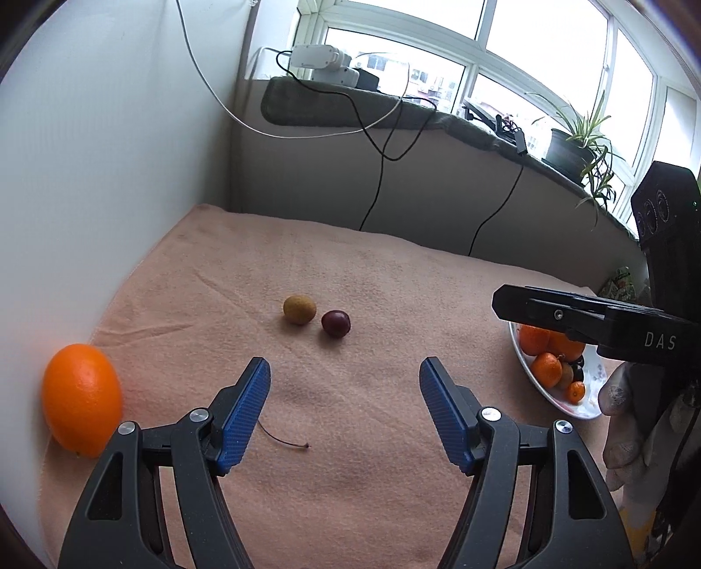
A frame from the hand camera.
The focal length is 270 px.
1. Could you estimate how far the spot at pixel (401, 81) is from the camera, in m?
About 0.913m.
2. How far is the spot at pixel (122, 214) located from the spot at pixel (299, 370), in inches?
About 8.4in.
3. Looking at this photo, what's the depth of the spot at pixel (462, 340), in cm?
About 24.9cm.
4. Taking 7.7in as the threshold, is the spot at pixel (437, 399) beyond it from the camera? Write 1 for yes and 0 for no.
0
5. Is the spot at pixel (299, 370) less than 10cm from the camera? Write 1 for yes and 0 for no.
0
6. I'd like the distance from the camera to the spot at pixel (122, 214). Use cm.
About 17.4cm.
